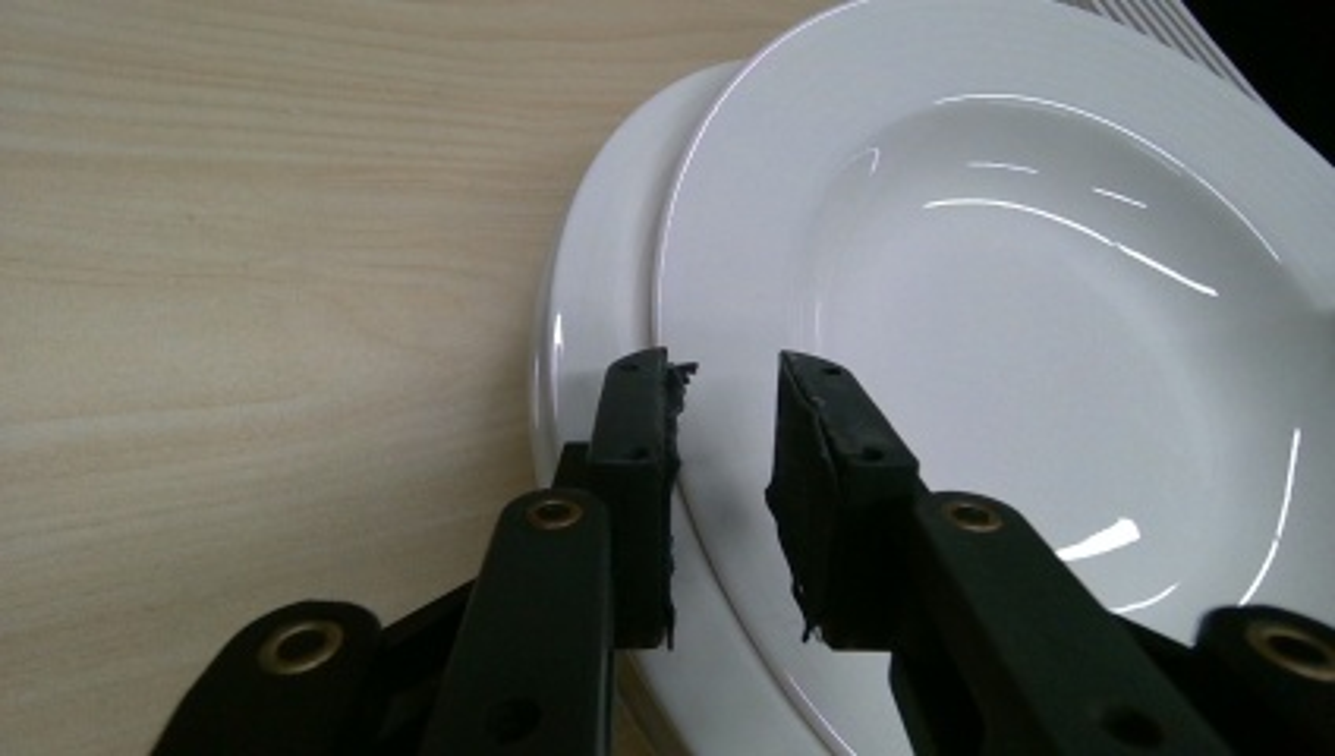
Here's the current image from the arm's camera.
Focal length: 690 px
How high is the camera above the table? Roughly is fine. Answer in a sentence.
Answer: It's 141 mm up.
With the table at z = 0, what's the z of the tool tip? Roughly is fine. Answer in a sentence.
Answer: The tips are 50 mm up.
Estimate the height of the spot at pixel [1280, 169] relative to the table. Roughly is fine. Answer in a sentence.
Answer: It's 80 mm up.
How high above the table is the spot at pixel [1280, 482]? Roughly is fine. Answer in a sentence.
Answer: Its height is 48 mm.
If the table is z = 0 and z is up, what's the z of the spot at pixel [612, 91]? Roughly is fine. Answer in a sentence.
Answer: It's 0 mm up.
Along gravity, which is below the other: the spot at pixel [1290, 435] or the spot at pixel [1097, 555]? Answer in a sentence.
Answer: The spot at pixel [1097, 555] is lower.
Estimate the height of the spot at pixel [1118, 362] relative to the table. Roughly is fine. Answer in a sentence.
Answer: Its height is 39 mm.
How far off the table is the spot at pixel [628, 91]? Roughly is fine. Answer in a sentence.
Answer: Its height is 0 mm.
